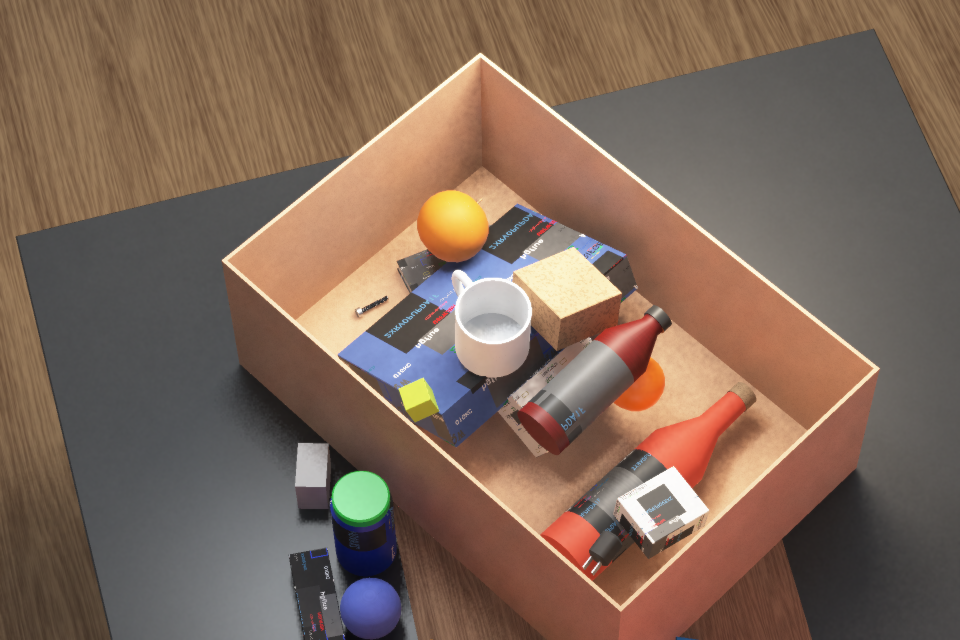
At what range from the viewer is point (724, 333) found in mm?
2987

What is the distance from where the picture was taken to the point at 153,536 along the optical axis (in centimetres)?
292.9

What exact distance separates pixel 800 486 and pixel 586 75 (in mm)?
1384

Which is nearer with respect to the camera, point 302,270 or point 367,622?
point 367,622

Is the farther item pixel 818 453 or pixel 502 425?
pixel 502 425

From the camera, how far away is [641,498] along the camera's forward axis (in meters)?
2.82

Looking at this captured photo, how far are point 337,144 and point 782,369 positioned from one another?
126.6 centimetres

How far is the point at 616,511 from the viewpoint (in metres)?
2.84

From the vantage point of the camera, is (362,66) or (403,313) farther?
(362,66)

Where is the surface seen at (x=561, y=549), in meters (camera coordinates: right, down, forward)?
(0.088, 0.249, 2.838)

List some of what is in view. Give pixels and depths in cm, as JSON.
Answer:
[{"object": "block", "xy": [418, 400], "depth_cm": 284.5}, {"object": "box", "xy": [661, 512], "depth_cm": 281.4}]

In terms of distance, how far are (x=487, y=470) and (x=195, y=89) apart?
131.8 centimetres

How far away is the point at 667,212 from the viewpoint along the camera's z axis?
2901 mm

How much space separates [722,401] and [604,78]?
48.49 inches

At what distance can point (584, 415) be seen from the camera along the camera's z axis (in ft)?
9.23

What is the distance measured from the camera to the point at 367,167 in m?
2.96

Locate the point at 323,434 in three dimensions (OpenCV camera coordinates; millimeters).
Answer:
(-178, 131, 2980)

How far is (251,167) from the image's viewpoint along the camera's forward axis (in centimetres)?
400.3
